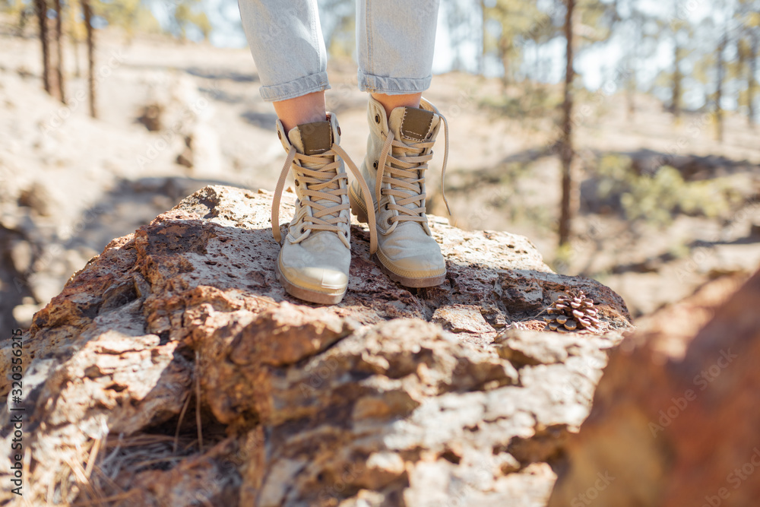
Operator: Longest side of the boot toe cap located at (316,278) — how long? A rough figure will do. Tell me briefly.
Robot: Estimated 3 inches.
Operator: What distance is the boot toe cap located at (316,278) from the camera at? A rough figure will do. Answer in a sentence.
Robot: The depth is 28 inches.
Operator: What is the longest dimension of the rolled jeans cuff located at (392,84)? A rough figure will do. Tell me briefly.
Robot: About 4 inches.
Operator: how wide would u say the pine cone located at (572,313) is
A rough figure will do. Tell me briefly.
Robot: Roughly 3 inches.
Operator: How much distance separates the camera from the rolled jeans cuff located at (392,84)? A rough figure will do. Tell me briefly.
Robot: About 31 inches.
